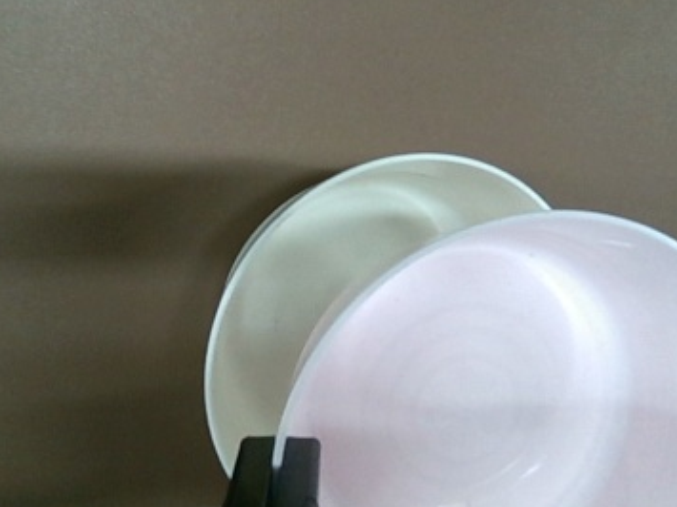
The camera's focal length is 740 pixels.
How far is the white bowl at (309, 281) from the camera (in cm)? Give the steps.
Physical span ≈ 11.0 cm
Edges: (204, 380), (470, 160)
Span in pixels = √((470 − 204)² + (380 − 160)²) = 345 px
Distance from the camera = focal length × physical span / span in pixels = 740 × 11.0 / 345 = 23.6 cm
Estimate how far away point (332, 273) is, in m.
0.24
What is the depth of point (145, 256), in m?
0.22
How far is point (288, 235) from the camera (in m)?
0.23
